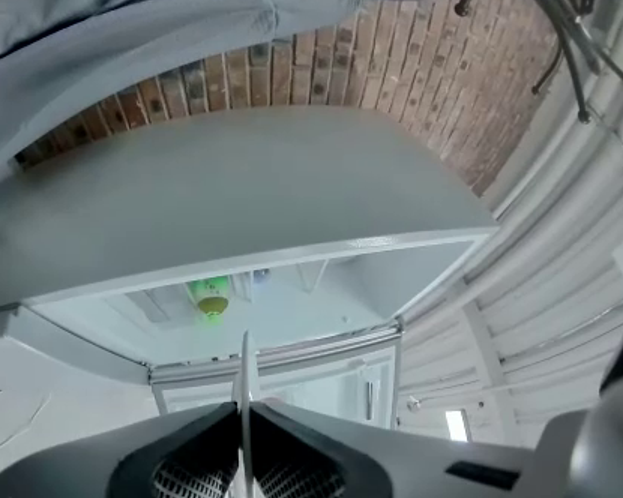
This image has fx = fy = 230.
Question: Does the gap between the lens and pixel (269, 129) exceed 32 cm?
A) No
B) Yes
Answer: B

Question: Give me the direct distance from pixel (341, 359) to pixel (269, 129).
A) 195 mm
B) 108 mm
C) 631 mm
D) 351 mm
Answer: C

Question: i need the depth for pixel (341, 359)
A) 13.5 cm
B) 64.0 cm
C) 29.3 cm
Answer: B

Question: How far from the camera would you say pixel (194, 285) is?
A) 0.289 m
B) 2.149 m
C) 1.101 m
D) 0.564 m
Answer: D

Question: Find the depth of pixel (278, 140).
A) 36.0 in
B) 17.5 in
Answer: B

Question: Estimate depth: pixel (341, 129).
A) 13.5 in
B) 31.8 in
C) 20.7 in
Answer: C

